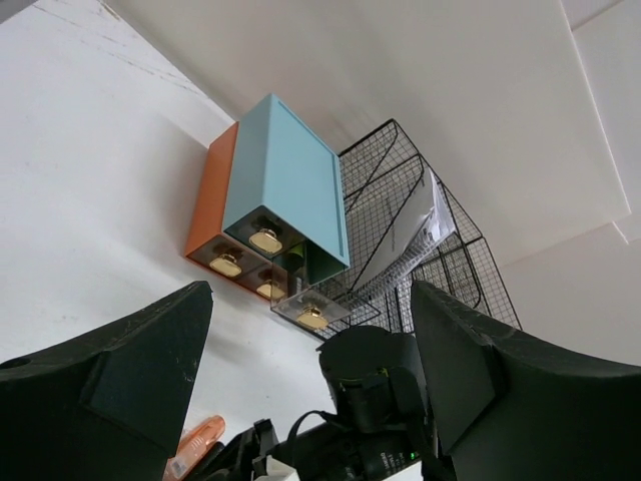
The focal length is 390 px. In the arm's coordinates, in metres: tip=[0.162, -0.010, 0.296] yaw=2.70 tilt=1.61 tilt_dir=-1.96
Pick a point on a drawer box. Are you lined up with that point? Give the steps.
Drawer box: at (283, 204)
Where the gripper would land if it went straight down: (11, 444)
Gap right in the picture: about 0.114 m
Gap up in the picture: about 0.261 m
Picture right, in the arm's axes = (cos(yaw), sin(yaw)) = (cos(2.70), sin(2.70)) = (-0.904, 0.427)
Picture up, in the arm's axes = (-sin(yaw), cos(yaw)) = (-0.427, -0.904)
Move = gap right * picture right + gap up * picture up = 0.114 * (-0.904, 0.427) + 0.261 * (-0.427, -0.904) = (-0.215, -0.187) m
Goal = tip + move = (0.162, -0.010) + (-0.215, -0.187) = (-0.053, -0.197) m
Length of the move = sqrt((-0.215)^2 + (-0.187)^2) = 0.285 m
Lined up (within 0.02 m)? 0.285 >= 0.02, so no
